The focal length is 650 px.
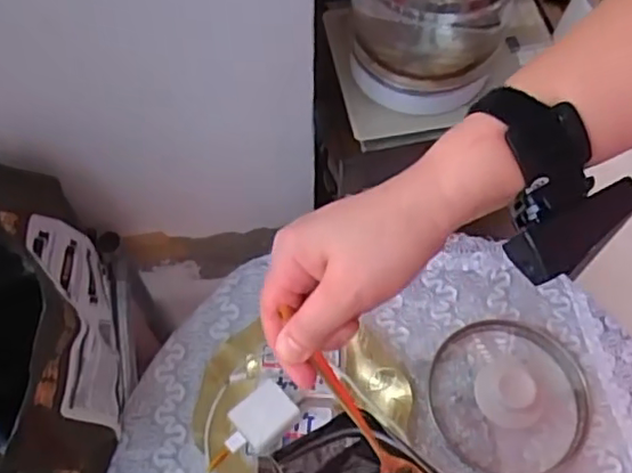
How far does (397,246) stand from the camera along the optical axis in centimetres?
30.9

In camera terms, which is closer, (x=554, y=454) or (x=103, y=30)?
(x=103, y=30)

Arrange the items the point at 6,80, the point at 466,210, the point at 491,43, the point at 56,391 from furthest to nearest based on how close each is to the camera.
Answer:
1. the point at 491,43
2. the point at 6,80
3. the point at 56,391
4. the point at 466,210

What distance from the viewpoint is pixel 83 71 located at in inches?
22.55

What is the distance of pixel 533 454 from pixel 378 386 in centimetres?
15.8

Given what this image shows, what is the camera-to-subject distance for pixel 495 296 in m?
0.696

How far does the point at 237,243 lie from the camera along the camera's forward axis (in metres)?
0.845

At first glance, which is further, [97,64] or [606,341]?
[606,341]

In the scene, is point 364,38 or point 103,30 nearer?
point 103,30

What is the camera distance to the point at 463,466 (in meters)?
0.603

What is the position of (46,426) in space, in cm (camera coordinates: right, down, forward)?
(-20.8, 14.7, 49.3)

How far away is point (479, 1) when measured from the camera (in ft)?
1.775

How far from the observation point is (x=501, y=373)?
2.000 ft

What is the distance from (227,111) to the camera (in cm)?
64.4

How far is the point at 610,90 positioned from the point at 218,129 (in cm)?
42.1

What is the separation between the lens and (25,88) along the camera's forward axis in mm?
574

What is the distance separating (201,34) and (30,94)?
0.166 m

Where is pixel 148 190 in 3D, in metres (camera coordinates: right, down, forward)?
(-0.182, -0.050, 0.704)

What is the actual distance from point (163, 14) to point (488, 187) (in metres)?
0.337

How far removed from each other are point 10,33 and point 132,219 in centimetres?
25.1

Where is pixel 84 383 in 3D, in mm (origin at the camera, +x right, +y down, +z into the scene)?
(-196, 125, 545)

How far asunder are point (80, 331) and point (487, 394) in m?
0.367

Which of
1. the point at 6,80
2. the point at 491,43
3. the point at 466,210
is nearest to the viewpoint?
the point at 466,210
